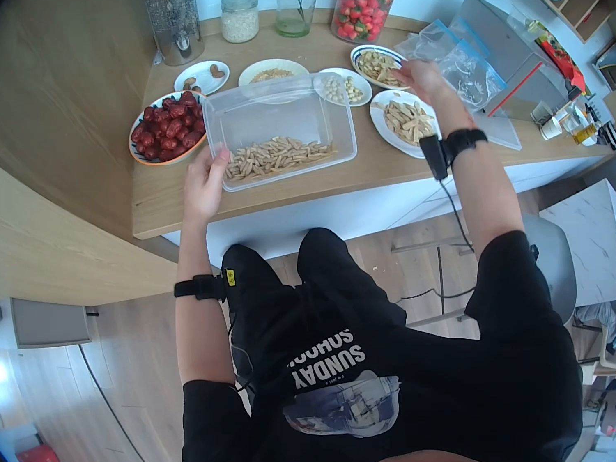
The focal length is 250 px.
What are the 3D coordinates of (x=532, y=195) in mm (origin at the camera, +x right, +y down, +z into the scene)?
(2017, -316, 1597)

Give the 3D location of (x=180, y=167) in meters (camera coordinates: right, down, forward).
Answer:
(-0.237, -0.116, 0.416)

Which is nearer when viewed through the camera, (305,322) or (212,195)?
(212,195)

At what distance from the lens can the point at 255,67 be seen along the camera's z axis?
0.478 m

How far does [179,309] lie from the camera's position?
0.314 meters

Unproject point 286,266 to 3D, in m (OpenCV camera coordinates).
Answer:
(-0.107, 0.173, 1.240)

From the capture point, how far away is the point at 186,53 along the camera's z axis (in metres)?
0.480

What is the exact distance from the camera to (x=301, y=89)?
1.553 ft

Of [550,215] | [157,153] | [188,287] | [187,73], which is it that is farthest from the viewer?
[550,215]

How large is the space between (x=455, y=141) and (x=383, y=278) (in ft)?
3.485

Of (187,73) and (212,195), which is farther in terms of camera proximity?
(187,73)

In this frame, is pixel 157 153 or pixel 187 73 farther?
pixel 187 73

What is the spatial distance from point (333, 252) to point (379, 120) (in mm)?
379

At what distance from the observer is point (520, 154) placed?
628mm

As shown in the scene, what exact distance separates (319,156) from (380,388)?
363mm

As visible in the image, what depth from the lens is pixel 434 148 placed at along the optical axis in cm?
33.2

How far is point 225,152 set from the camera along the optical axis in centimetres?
33.0

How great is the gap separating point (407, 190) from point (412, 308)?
0.734m

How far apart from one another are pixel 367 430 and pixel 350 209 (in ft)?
2.268

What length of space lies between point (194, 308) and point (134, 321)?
1171mm

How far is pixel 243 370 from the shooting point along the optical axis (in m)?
0.420

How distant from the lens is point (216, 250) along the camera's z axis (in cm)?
75.8

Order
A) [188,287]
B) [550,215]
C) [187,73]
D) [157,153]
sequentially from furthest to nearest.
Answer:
1. [550,215]
2. [187,73]
3. [157,153]
4. [188,287]
